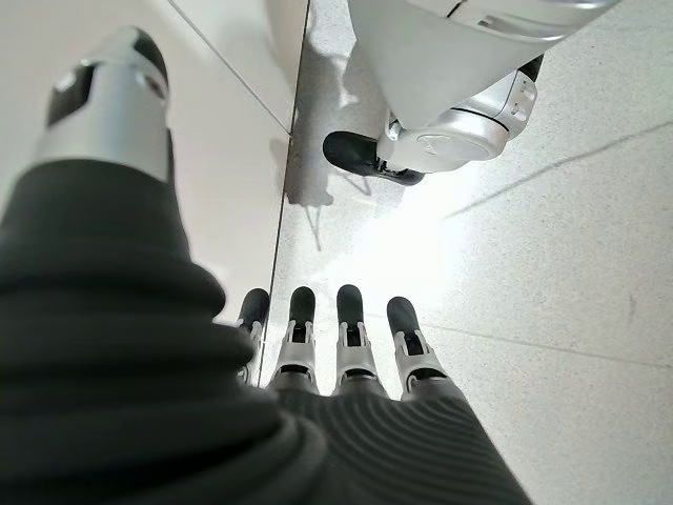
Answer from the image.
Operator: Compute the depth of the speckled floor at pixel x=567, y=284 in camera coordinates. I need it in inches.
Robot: ~24.1 in
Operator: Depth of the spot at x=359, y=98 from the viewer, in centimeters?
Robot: ~61.0 cm
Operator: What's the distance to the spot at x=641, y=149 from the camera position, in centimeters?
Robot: ~59.3 cm
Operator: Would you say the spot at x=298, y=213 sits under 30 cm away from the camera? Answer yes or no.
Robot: No
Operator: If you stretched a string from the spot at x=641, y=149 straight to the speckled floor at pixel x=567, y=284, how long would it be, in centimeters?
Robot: ~26.6 cm
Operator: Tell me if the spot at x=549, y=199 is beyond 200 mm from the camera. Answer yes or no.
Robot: Yes
